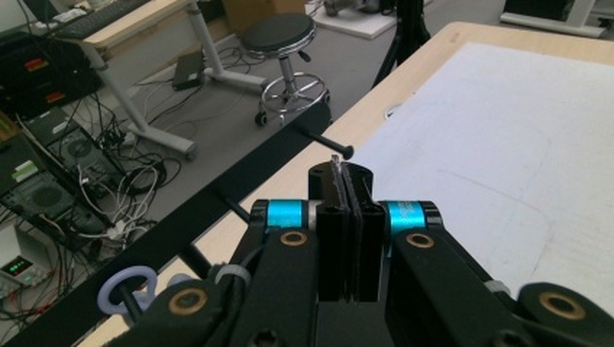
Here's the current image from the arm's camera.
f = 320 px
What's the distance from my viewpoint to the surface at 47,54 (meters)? About 1.990 meters
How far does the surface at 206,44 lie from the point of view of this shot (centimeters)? About 180.2 centimeters
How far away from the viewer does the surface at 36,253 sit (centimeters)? About 120.6 centimeters
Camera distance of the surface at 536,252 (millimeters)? About 308 millimeters
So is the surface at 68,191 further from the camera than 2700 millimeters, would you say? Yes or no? No
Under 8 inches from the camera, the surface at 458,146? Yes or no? No
